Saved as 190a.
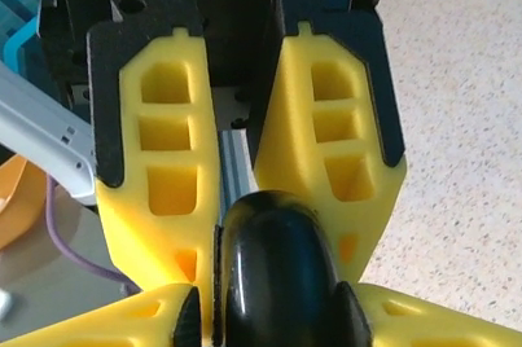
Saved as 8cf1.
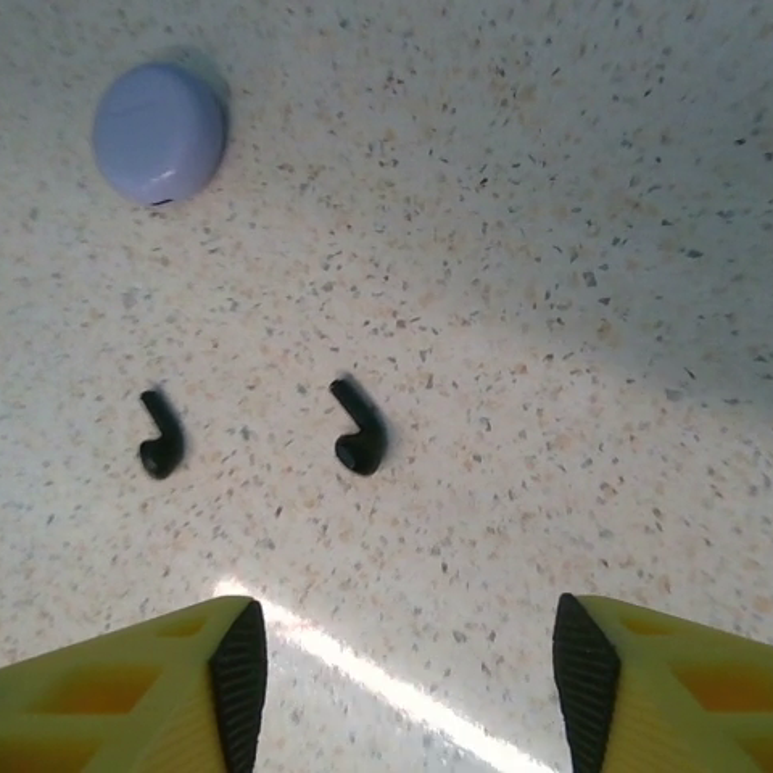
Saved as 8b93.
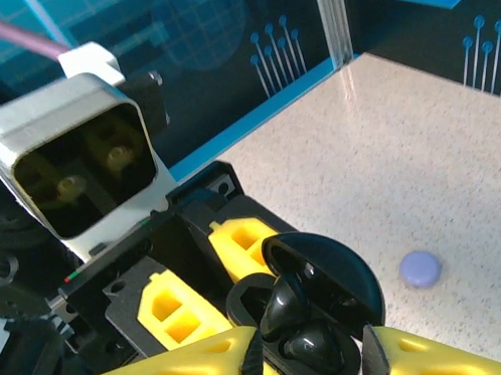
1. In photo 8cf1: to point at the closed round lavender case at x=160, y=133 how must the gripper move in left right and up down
Correction is 84 millimetres to the left and 57 millimetres up.
